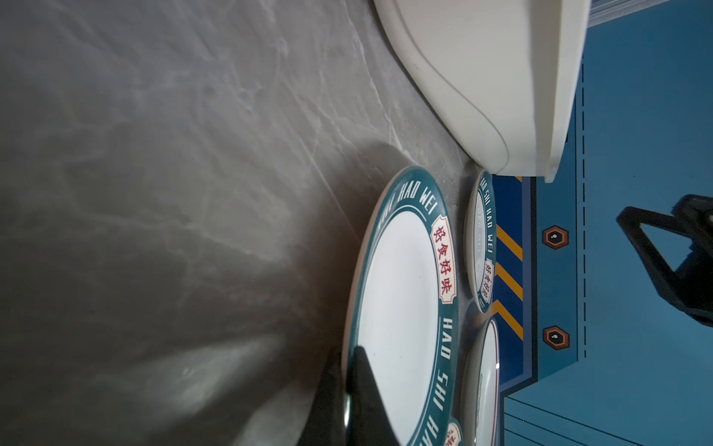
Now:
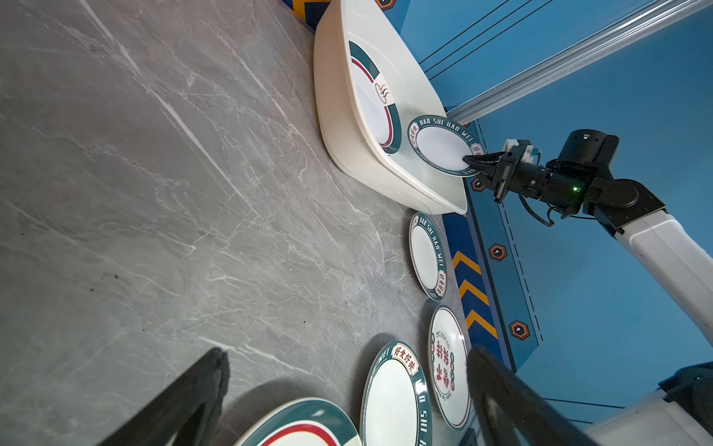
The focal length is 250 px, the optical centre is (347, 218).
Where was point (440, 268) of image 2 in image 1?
[488, 256]
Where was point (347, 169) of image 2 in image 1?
[411, 36]
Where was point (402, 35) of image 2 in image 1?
out of view
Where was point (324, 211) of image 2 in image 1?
[336, 145]
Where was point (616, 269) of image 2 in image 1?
out of view
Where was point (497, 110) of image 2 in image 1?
[623, 18]
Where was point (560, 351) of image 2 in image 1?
[606, 375]
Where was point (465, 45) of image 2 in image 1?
out of view
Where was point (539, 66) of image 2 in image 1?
out of view
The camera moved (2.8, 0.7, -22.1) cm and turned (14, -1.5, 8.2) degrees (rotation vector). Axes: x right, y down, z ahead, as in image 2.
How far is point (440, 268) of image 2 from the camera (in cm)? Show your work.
Match in image 1: (488, 256)
Lens distortion: small
With the camera's turn undone = (488, 256) rotated by (-14, 1.5, -8.2) degrees = (515, 300)
Shift in x = 515 - 440 = 75 px
Pixels from centre = 515 - 347 = 168 px
Depth = (focal length × move right - pixels from centre × move ahead) / shift = (250 × 2.8 - 168 × (-22.1)) / 75 = (700 - (-3712.8)) / 75 = 4412.8 / 75 = 58.8 cm
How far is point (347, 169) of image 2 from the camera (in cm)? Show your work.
Match in image 1: (411, 36)
Lens distortion: small, but non-square pixels can throw off triangulation
Depth by eye ≈ 37.5 cm
